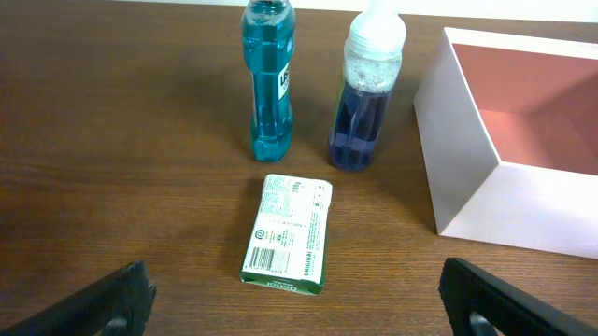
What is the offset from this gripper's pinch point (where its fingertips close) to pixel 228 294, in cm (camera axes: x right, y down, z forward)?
(-5.0, 5.6, 11.9)

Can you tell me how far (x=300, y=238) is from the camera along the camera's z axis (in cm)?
21.4

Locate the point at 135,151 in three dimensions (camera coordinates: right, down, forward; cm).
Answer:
(-16.4, -1.7, 30.0)

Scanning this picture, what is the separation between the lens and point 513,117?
0.36 metres

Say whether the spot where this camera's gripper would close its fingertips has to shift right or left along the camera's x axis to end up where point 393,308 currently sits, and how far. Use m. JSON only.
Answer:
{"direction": "right", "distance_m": 0.067}

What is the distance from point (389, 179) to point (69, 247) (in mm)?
274

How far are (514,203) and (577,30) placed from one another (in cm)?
56.2

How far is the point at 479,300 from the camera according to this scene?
0.252 ft

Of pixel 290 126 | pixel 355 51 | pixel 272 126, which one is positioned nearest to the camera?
pixel 355 51

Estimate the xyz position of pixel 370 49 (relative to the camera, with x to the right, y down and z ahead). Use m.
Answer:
(0.050, -0.085, 0.215)

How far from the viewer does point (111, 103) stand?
349mm

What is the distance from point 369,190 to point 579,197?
0.15 meters

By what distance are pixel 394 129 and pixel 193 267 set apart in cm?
24.9

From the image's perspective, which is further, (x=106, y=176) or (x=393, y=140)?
(x=393, y=140)

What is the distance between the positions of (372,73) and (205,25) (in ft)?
1.23

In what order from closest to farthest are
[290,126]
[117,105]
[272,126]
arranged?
1. [272,126]
2. [290,126]
3. [117,105]

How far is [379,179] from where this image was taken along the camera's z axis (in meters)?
0.29

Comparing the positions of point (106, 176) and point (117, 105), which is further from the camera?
point (117, 105)

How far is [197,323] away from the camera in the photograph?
0.659 feet

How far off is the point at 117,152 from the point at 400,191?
10.92 inches

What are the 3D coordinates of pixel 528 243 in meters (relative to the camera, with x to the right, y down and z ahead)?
(0.182, 0.060, 0.240)

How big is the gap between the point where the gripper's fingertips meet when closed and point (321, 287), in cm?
11.6

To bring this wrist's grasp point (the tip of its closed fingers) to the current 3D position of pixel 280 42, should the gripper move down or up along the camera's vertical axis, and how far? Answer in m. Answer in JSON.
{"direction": "up", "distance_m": 0.121}

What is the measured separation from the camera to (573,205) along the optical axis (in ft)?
0.65

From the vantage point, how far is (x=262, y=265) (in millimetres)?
200

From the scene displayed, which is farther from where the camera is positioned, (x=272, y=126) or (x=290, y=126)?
(x=290, y=126)

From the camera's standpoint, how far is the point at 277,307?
0.691 feet
